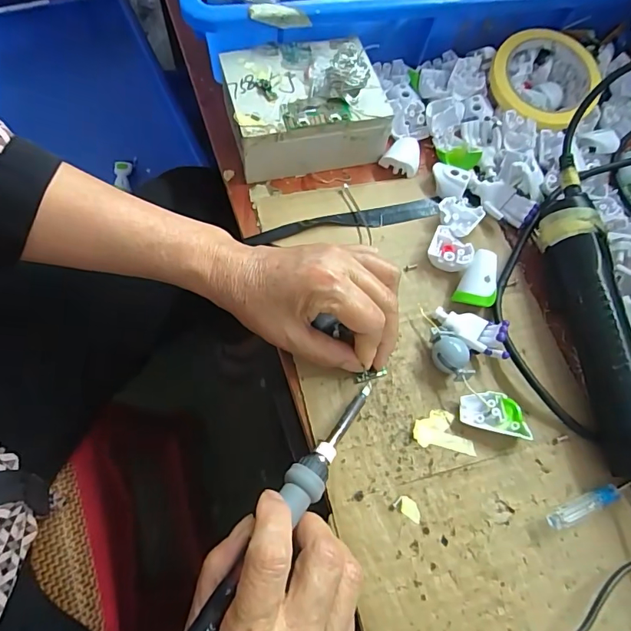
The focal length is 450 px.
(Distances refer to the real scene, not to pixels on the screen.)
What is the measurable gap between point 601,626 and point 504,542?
65mm

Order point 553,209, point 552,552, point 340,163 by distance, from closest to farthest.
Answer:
1. point 552,552
2. point 553,209
3. point 340,163

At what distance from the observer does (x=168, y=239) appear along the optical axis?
0.28m

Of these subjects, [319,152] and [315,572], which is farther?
[319,152]

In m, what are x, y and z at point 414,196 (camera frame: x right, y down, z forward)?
(0.083, -0.099, 0.373)

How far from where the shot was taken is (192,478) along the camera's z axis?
2.712 ft

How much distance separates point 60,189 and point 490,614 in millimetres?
353

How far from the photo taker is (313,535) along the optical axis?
0.735 ft

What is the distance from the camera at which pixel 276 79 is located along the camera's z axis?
1.165ft

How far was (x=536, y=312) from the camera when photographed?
343mm

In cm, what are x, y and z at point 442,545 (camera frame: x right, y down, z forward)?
(7.6, 13.8, 26.9)

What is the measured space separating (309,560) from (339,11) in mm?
388

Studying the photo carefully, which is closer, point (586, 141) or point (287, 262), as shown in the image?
point (287, 262)

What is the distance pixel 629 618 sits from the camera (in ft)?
0.85

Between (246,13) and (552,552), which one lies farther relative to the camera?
(246,13)

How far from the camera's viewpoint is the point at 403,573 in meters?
0.26

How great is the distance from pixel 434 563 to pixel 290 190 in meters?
0.29

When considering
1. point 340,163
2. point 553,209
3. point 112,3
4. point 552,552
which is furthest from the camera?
point 112,3

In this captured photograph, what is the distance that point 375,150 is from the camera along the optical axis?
37.9 cm

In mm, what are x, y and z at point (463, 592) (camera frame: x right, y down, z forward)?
(86, 160, 259)

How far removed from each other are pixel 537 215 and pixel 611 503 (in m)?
0.21

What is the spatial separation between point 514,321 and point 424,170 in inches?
5.93

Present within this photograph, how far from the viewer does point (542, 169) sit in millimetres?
392
